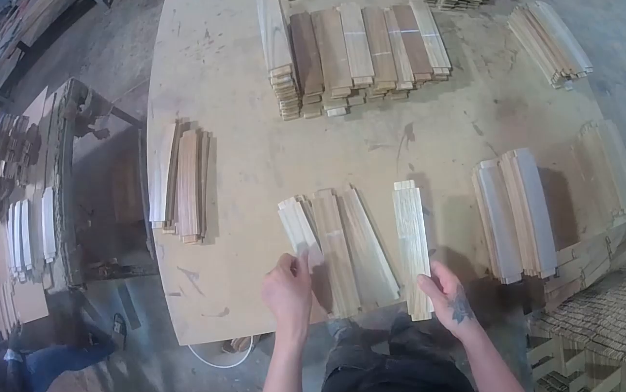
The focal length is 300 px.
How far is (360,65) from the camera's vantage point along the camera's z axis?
548mm

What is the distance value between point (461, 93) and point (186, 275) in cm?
72.6

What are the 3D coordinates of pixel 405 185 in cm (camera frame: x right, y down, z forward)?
(15.3, -1.8, 48.2)

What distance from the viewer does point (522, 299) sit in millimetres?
1109

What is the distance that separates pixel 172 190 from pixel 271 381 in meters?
0.425

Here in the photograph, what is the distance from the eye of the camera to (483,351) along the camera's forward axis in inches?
13.80

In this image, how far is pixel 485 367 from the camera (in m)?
0.338

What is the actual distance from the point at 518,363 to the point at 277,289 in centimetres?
142.9

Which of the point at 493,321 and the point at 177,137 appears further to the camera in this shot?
the point at 493,321

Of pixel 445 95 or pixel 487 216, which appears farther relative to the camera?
pixel 445 95

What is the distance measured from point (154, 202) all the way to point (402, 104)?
0.573m

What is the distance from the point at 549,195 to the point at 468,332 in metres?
0.421

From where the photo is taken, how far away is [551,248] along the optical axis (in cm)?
40.1

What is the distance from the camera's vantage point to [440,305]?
407mm

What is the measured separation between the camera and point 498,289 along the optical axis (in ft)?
3.852

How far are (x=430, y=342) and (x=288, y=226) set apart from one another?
51.5 cm

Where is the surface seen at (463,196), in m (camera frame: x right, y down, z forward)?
(0.305, -0.004, 0.554)

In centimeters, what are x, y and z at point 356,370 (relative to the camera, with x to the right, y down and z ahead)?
(7.9, 36.0, 54.1)

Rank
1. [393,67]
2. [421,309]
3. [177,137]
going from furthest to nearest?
[177,137]
[393,67]
[421,309]

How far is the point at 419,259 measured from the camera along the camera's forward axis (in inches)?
18.14

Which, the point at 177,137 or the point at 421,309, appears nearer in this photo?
the point at 421,309

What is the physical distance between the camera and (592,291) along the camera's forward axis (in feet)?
3.151

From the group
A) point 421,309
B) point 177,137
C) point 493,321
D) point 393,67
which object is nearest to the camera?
point 421,309
